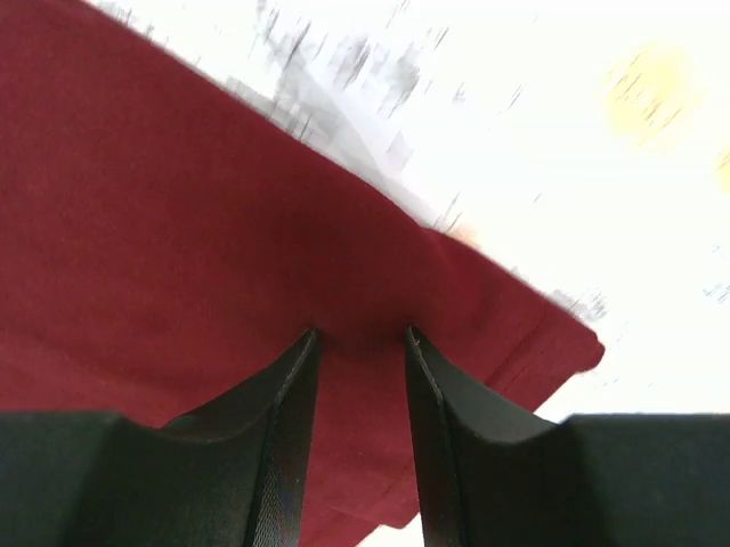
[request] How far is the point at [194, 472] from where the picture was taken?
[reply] About 4.8 centimeters
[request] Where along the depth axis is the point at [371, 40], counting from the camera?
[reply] About 11.1 centimeters
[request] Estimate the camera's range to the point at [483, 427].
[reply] About 7.0 centimeters
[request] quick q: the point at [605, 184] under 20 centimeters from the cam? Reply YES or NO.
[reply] YES
